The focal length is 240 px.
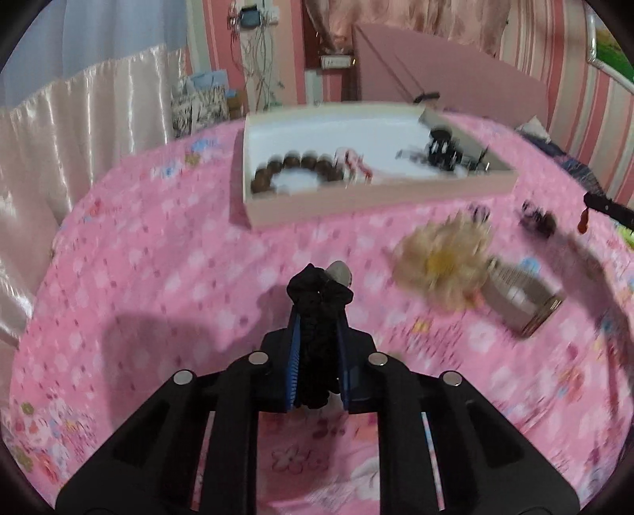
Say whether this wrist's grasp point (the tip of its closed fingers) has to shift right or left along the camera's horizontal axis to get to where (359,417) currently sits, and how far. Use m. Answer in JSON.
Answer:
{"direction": "right", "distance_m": 0.022}

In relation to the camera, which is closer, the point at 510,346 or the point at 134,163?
the point at 510,346

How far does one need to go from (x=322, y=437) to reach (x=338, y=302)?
7.1 cm

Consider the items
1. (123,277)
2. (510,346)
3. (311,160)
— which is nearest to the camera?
(510,346)

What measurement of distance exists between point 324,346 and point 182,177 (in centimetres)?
26.5

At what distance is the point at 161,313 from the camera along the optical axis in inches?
5.64

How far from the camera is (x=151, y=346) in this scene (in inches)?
5.02

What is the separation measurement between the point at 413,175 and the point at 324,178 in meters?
0.104

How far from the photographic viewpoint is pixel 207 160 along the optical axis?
289mm

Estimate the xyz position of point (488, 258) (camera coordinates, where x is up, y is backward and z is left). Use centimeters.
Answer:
(-0.4, -14.1, -12.0)

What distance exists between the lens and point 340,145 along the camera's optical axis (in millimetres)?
303

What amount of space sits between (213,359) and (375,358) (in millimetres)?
100

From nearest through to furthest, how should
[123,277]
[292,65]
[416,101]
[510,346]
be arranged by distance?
[510,346] → [123,277] → [292,65] → [416,101]

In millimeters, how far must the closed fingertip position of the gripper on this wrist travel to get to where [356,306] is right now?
35

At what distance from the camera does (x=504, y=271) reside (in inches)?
5.47

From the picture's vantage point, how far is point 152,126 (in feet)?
1.528

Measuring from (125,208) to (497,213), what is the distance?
0.428m

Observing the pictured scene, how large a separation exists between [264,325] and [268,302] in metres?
0.017

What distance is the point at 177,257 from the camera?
18.1cm

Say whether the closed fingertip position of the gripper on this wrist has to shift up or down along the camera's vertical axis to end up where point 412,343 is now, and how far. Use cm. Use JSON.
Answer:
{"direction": "down", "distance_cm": 2.0}

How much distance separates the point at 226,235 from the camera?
200 mm

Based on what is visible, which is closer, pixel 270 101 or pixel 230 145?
pixel 230 145

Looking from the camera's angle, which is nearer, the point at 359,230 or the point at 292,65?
the point at 359,230

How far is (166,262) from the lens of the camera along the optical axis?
176 millimetres

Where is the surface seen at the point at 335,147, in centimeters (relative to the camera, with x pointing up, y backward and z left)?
(13.9, -30.0, -2.5)

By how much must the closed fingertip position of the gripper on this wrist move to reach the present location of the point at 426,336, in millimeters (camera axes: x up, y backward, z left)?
(-17, -5, -68)

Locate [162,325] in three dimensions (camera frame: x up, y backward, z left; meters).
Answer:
(-0.049, -0.139, 0.106)
